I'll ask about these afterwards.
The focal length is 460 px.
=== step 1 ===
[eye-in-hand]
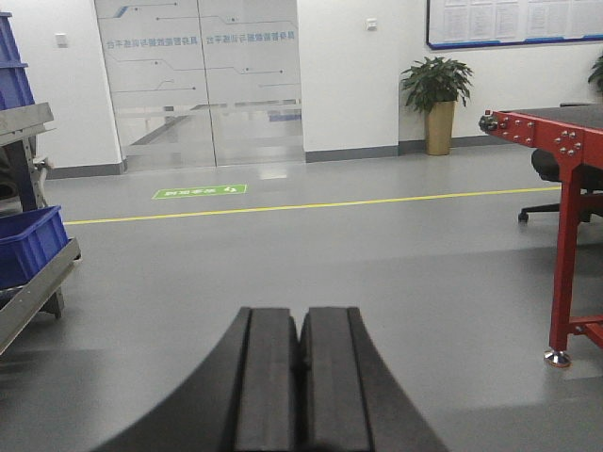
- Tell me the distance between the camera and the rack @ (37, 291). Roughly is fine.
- 5 feet
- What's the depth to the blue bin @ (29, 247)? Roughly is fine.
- 5 feet
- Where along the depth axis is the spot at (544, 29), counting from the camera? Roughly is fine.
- 15 feet
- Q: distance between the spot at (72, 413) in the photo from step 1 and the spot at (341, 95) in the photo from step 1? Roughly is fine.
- 12 feet
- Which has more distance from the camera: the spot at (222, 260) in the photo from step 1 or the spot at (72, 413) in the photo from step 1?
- the spot at (222, 260) in the photo from step 1
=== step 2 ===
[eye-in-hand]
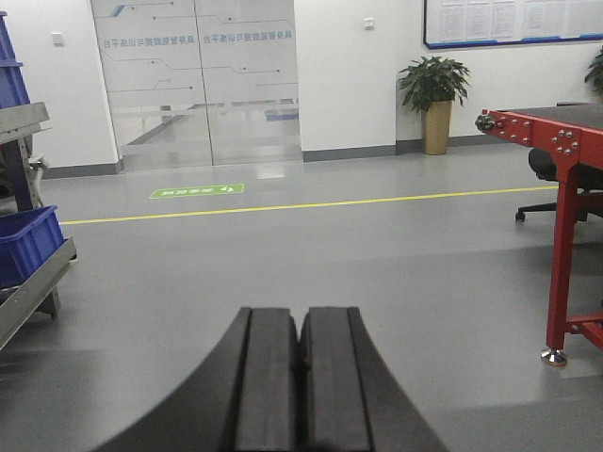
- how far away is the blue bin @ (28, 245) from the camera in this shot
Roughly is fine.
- 5 feet
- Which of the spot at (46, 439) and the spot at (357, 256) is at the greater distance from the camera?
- the spot at (357, 256)
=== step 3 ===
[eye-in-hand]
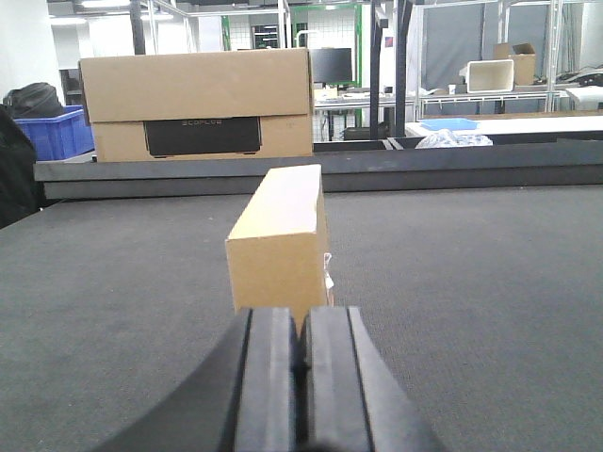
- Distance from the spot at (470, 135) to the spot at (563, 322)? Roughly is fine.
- 4 feet
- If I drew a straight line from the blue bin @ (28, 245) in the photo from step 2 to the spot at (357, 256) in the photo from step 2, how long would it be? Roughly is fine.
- 5 feet
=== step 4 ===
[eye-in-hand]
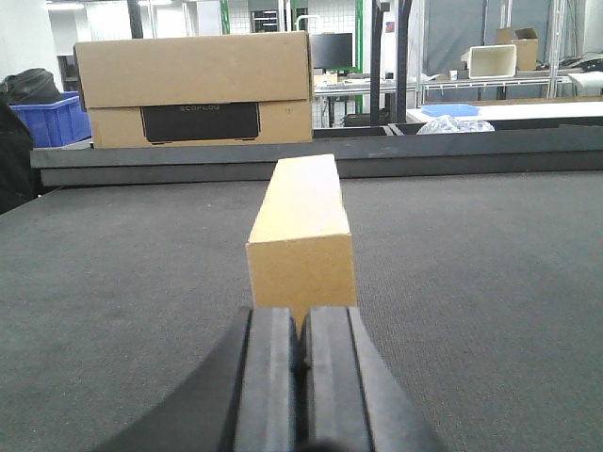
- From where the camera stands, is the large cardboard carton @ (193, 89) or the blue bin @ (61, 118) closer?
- the large cardboard carton
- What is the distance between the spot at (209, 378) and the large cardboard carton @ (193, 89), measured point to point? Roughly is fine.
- 3 feet
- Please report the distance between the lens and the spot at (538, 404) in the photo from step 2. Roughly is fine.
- 4 feet
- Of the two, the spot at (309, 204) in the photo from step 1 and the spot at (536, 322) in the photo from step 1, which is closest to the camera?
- the spot at (536, 322) in the photo from step 1
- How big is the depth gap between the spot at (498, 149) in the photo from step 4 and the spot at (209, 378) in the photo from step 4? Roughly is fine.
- 3 feet
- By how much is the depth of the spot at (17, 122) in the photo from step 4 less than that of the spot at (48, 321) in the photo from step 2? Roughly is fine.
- 2 feet
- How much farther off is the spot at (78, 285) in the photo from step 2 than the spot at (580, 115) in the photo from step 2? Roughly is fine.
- 2 feet
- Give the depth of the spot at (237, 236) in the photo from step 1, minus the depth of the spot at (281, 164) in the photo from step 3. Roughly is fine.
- 6 feet
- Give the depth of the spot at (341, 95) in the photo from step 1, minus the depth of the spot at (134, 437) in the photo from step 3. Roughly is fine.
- 14 feet
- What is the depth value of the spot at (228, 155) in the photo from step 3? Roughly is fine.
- 3 feet
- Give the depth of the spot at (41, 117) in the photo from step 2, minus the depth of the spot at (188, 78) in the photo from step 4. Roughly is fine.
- 2 feet
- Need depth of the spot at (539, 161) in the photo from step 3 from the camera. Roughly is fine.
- 3 feet
